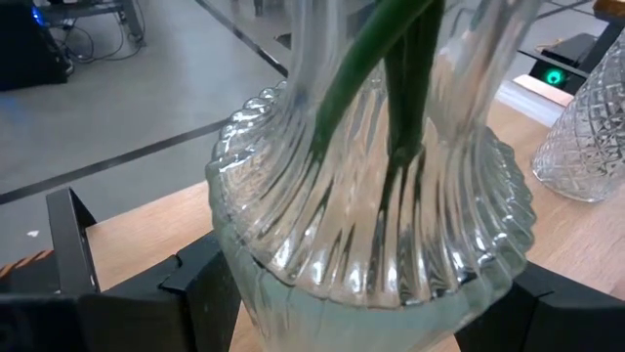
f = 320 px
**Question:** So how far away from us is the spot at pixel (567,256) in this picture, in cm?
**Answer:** 18.9cm

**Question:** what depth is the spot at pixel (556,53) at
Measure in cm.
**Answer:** 161.6cm

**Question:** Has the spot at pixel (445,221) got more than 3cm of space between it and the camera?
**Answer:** yes

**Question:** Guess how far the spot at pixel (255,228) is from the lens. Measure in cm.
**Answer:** 6.1cm

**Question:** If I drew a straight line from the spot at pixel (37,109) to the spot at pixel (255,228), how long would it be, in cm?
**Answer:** 269.1cm

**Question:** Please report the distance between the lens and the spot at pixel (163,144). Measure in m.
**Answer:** 1.851m

